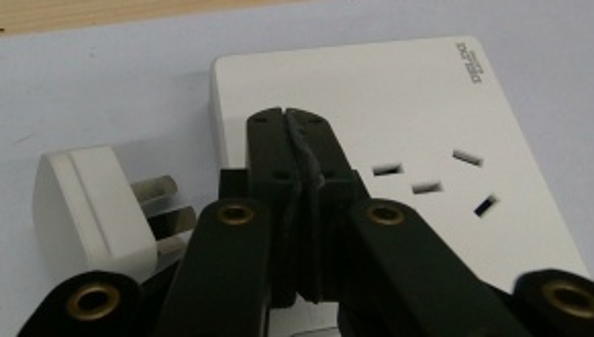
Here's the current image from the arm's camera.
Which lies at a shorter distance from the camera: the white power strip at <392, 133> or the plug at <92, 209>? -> plug
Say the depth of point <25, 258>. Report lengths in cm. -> 12.0
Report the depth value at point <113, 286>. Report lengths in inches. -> 2.4
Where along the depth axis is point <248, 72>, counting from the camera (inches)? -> 5.0
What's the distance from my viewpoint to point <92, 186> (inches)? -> 3.8
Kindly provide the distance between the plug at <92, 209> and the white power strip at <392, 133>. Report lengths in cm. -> 7.9
